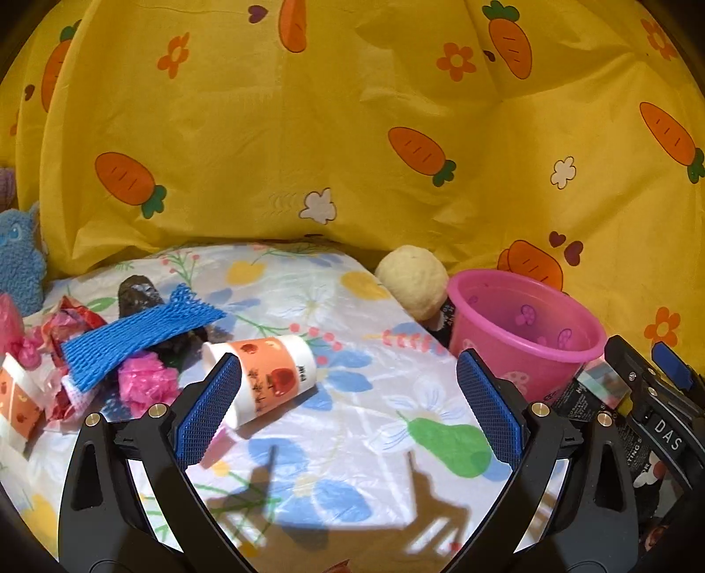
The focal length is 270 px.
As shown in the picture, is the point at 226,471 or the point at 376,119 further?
the point at 376,119

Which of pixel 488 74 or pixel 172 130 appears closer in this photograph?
pixel 172 130

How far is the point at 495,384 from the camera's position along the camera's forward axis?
8.0 cm

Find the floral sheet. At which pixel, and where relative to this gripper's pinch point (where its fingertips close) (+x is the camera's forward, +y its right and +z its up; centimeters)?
(365, 445), offset (6.0, 1.4, -10.1)

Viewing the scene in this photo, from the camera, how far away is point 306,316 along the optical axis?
0.327 meters

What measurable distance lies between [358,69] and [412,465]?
22.81 inches

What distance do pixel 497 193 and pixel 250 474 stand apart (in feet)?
2.093

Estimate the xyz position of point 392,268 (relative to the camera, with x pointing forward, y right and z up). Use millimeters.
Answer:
(470, 77, 23)

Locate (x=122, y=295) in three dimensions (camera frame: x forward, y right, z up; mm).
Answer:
(232, -266, -17)

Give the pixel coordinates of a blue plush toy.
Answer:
[19, 260]

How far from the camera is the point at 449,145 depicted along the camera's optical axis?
48.6 cm

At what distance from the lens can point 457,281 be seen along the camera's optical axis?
33.9 cm

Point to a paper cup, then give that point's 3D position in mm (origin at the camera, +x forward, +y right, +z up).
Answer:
(269, 375), at (183, -59, -69)

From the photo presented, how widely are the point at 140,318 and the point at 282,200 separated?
0.263 m

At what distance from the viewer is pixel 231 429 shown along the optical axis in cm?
18.4

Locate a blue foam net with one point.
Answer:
(136, 331)

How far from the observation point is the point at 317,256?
0.454m

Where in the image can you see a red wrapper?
[71, 318]

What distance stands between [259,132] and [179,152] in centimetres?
14.4

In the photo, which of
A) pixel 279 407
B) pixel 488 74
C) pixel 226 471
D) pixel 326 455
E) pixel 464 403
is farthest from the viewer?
pixel 488 74

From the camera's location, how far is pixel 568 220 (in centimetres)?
36.4

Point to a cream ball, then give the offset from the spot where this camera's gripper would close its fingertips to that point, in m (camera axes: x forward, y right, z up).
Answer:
[412, 280], offset (0.317, 0.107, 0.037)

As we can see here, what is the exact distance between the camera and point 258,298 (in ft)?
1.149
